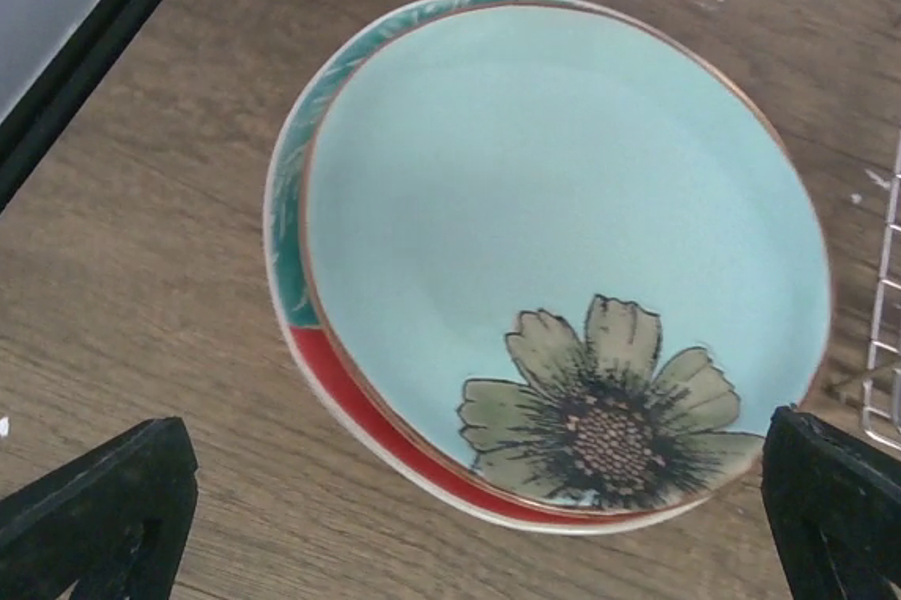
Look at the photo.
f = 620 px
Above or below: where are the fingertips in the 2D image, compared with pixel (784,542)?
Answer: Above
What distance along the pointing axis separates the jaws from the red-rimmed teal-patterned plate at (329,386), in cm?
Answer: 8.0 centimetres
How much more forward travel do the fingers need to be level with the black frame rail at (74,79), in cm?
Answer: 24.1 centimetres
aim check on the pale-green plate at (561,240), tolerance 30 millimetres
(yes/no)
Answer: No
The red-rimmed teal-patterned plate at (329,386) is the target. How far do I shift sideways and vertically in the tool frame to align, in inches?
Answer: Left 1.8 inches and down 2.1 inches
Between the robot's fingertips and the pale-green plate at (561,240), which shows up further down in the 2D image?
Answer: The robot's fingertips
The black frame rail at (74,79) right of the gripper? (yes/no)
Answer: No
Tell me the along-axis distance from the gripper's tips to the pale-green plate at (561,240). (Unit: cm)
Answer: 14.8 centimetres
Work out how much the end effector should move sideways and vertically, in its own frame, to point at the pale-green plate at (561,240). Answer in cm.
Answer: Right 3.4 centimetres and down 3.6 centimetres
